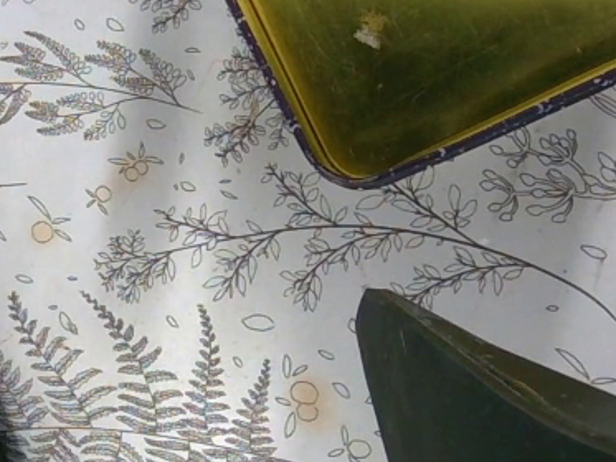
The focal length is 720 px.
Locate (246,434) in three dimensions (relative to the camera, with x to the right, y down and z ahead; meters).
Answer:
(-0.021, 0.068, 0.241)

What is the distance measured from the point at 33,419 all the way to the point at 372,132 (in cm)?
15.8

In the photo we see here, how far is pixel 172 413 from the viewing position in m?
0.24

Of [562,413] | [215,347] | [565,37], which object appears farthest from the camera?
[215,347]

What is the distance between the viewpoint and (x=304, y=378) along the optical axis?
0.24 metres

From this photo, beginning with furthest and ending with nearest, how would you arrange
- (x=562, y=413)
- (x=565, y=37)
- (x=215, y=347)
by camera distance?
(x=215, y=347) → (x=565, y=37) → (x=562, y=413)

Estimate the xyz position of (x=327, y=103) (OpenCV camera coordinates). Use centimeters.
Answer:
(0.5, -4.0, 22.5)

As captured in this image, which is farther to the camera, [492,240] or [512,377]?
[492,240]

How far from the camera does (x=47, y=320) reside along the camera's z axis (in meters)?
0.25

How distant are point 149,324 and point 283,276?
0.05 meters

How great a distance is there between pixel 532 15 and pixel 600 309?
86 millimetres

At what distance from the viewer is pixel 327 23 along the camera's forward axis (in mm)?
223

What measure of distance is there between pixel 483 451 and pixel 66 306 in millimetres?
181

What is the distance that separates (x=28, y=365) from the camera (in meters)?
0.25

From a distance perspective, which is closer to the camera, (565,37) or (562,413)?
(562,413)

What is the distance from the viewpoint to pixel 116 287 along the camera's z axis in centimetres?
24.2

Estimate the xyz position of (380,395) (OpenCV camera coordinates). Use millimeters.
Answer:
(13, 32, 143)

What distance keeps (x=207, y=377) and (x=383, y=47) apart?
12.0 cm

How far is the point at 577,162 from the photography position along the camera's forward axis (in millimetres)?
222

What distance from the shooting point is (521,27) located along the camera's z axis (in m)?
0.22

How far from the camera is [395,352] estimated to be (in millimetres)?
134

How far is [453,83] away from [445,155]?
52mm

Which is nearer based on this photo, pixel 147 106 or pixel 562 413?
pixel 562 413
